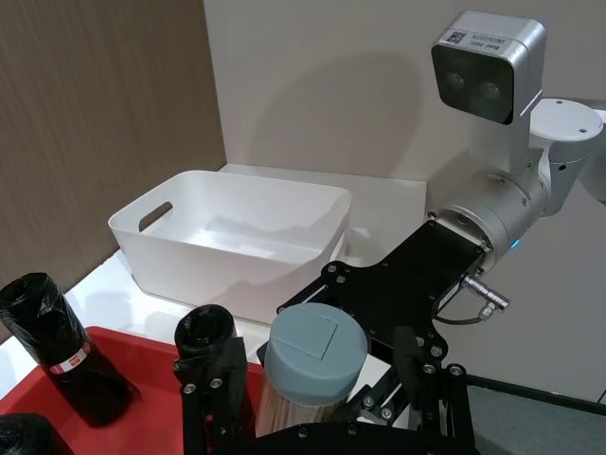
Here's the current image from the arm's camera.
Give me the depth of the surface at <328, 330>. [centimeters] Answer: 18.4
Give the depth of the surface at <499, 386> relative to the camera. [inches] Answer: 44.1
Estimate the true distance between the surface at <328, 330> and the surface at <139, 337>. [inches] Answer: 10.5
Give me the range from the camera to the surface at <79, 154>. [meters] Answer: 0.539
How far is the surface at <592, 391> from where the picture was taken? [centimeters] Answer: 102.1
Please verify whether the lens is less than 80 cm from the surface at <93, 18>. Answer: Yes.
